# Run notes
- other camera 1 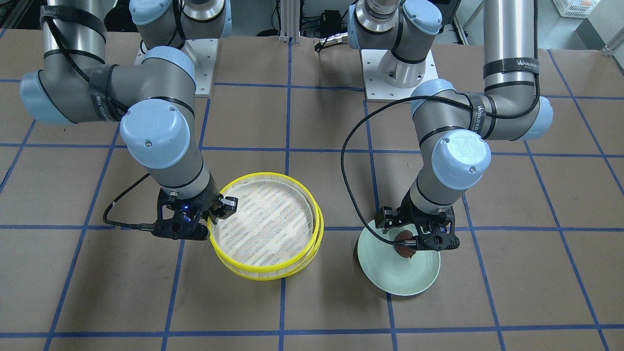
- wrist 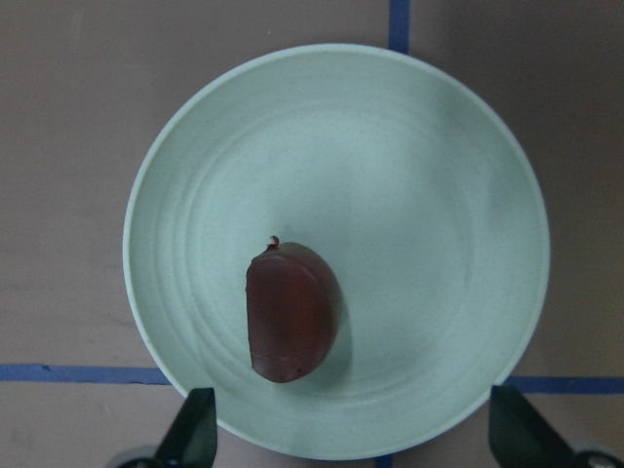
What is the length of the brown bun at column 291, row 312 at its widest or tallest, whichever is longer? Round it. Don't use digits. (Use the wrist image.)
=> six centimetres
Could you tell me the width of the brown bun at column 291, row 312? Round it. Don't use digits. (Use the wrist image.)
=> four centimetres
